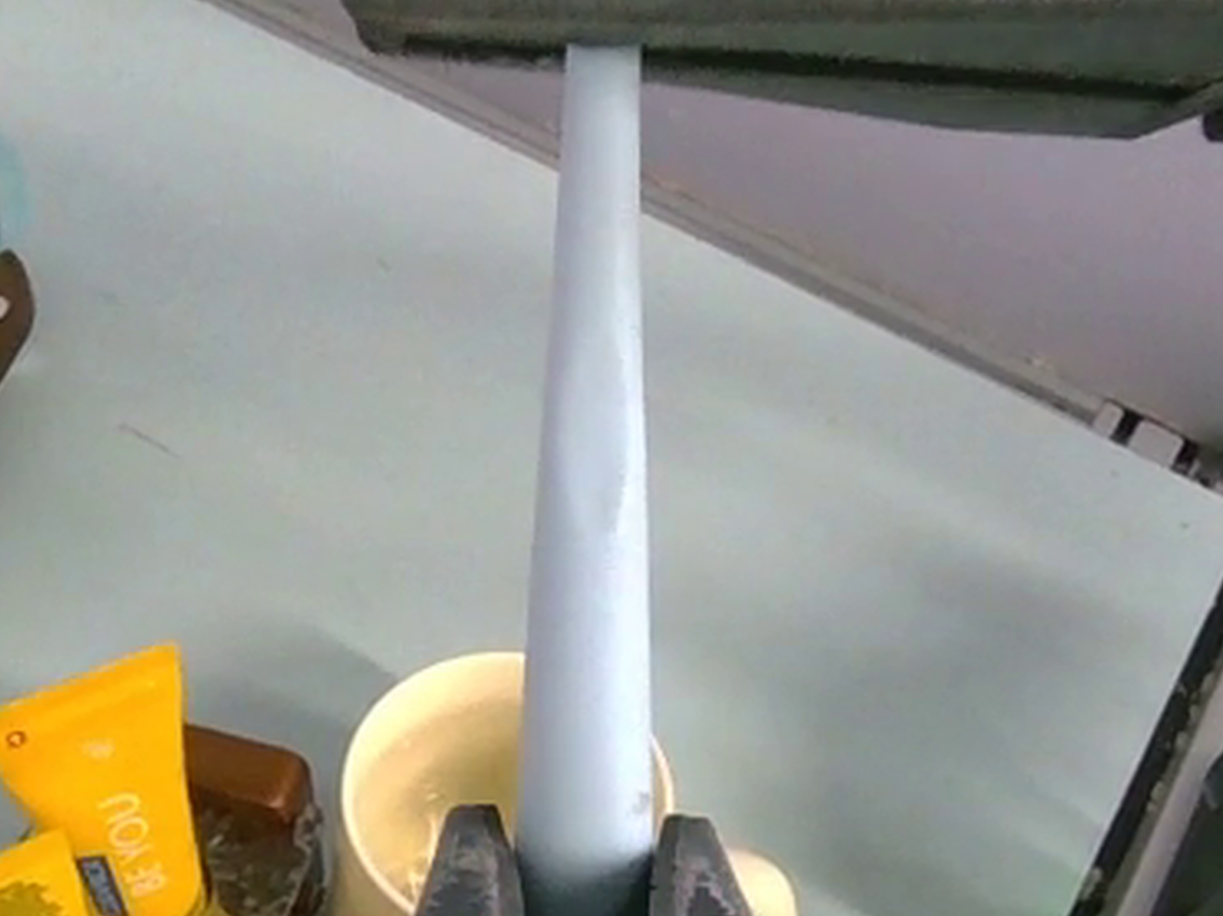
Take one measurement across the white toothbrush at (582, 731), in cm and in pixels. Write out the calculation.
True span ≈ 1.1 cm
Edges: (522, 731), (651, 731)
Apparent span = 651 - 522 = 129 px
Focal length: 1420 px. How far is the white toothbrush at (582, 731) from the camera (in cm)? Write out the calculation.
Depth = focal length * true span / apparent span = 1420 * 1.1 / 129 = 12.1 cm
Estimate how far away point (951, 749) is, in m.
0.515
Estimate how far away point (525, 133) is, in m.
0.714
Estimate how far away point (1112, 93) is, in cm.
13.5
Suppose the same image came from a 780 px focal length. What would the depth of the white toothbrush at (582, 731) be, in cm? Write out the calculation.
Depth = focal length * true span / apparent span = 780 * 1.1 / 129 = 6.7 cm
